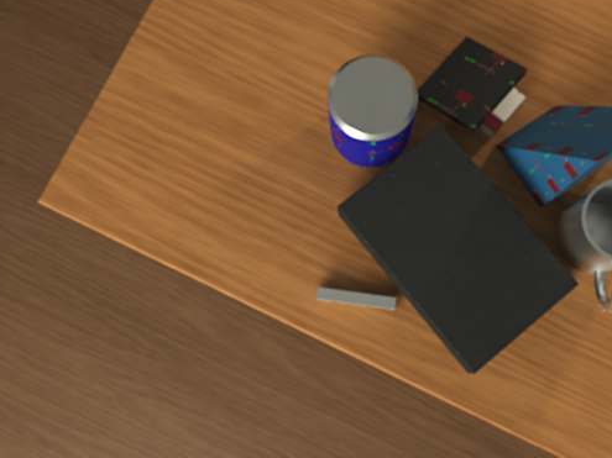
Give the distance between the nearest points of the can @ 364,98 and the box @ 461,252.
7 mm
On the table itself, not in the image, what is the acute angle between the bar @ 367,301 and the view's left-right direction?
8 degrees
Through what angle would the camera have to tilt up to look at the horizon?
81 degrees
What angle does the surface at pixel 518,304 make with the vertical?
90 degrees
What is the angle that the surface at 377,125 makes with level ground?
0 degrees
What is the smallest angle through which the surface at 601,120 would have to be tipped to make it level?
69 degrees
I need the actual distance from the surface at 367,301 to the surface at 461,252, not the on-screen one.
96 mm
